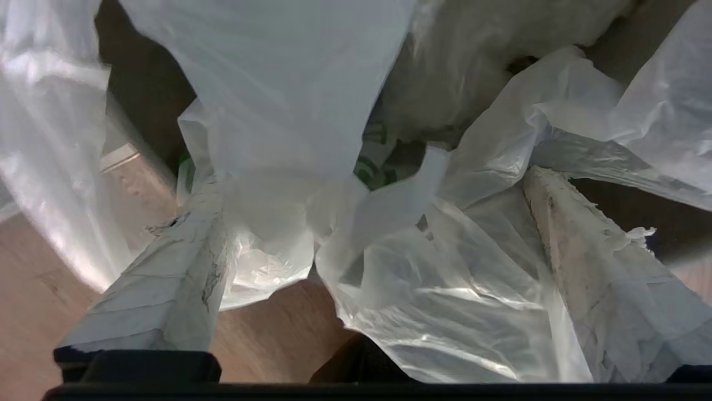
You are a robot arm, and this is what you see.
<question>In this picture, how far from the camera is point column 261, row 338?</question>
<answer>Measured from the camera, point column 261, row 338 is 0.774 meters away.</answer>
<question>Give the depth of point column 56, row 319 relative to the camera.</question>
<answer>The camera sees point column 56, row 319 at a depth of 0.921 meters.</answer>
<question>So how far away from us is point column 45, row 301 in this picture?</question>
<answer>From the look of it, point column 45, row 301 is 0.877 meters from the camera.</answer>
